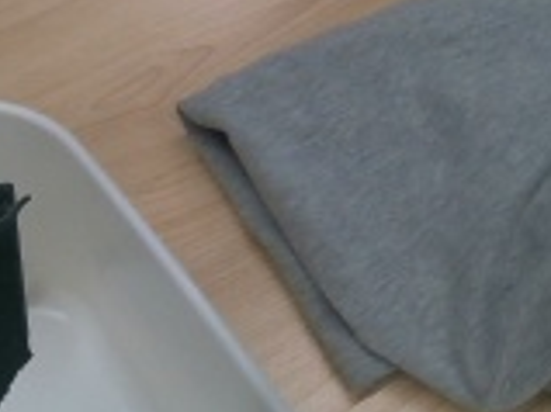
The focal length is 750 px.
<question>For this image, determine the depth of point (171, 129). Answer in centimeters. Digits only.</question>
<answer>31</answer>
<question>Which one is deeper in the image, point (289, 302) or point (237, 43)?</question>
<answer>point (237, 43)</answer>
<question>Is the camera closer to point (469, 67) than to point (521, 358)?</question>
<answer>No.</answer>
